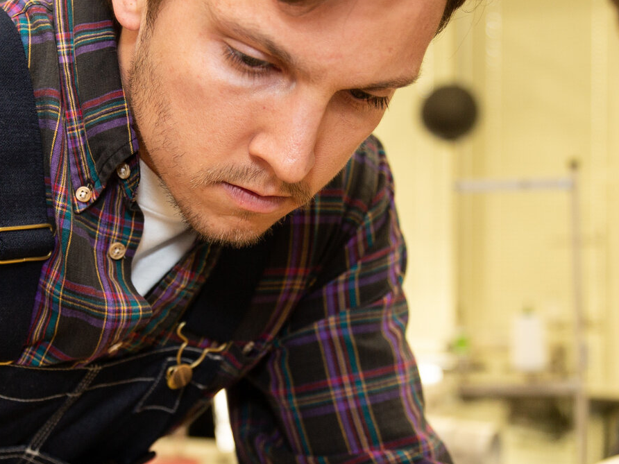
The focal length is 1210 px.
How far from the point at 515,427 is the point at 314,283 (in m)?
5.91

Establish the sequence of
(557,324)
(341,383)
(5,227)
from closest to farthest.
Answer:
(5,227)
(341,383)
(557,324)

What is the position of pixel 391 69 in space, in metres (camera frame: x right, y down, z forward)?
(0.06, -0.12, 0.92)

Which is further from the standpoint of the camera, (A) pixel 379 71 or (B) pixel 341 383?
(B) pixel 341 383

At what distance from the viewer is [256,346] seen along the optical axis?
1163mm

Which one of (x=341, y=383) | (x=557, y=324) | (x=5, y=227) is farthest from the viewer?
(x=557, y=324)

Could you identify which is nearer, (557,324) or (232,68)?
(232,68)

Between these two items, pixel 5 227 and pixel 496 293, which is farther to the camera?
pixel 496 293

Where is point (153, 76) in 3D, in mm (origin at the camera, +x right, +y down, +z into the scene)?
(-124, -122, 967)

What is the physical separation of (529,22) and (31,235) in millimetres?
6414

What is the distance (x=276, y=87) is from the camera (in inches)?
35.8

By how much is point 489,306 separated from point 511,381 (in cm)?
285

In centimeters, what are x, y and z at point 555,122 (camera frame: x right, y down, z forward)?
(139, -61, 693)

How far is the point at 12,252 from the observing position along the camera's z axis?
92cm

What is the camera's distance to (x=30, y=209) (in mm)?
924

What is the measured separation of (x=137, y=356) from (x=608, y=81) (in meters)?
6.05

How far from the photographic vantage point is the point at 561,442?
668 cm

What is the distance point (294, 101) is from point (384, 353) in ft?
1.23

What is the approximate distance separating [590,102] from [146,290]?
19.9 ft

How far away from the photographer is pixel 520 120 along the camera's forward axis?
705cm

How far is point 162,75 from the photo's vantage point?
3.14ft

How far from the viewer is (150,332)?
1.06 metres

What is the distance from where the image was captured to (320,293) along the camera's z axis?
1.20 metres
